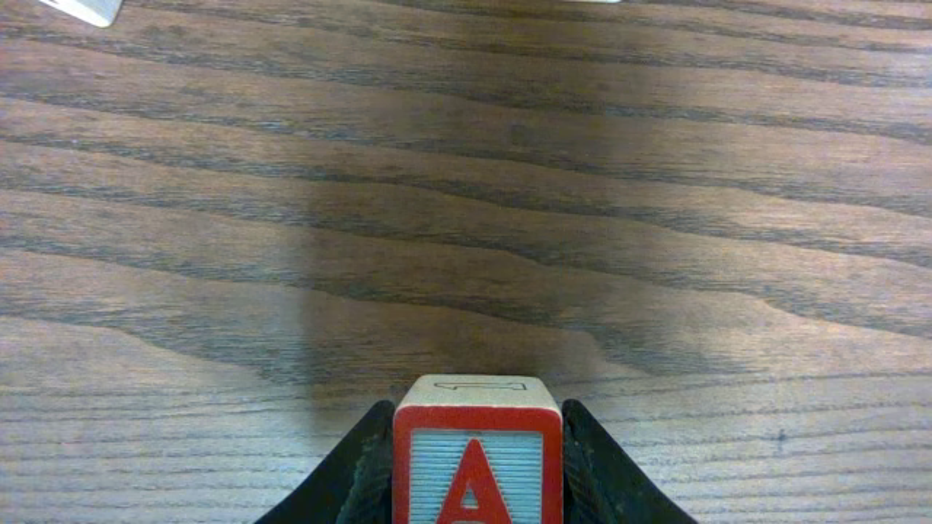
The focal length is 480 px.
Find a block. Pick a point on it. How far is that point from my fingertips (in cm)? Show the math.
Where the fingertips would meet: pixel (464, 429), depth ≈ 9.5 cm
Block: pixel (476, 473), depth ≈ 7.6 cm
Ahead = object depth - fingertip depth = 7.6 - 9.5 = -1.9 cm
Right of the fingertips ≈ 0.2 cm
Down from the fingertips ≈ 0.0 cm
Straight-line distance = √(ahead² + right² + down²) = √((-1.9)² + 0.2² + 0.0²) = 1.9 cm
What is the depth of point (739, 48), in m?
0.11
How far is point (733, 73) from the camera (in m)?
0.11
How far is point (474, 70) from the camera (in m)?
0.11
